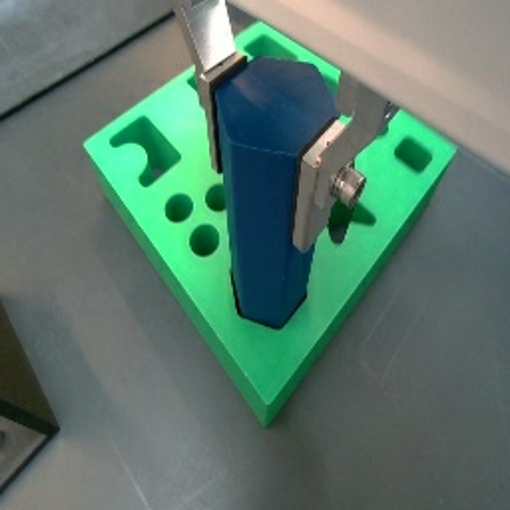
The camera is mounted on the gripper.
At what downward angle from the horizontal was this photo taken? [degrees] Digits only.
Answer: 57
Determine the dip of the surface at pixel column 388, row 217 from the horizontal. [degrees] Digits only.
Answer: 1
